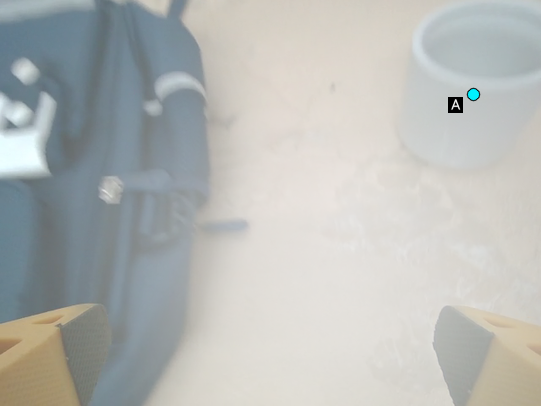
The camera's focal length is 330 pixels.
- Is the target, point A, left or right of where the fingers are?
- right
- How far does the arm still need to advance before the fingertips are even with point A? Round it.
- approximately 10 cm
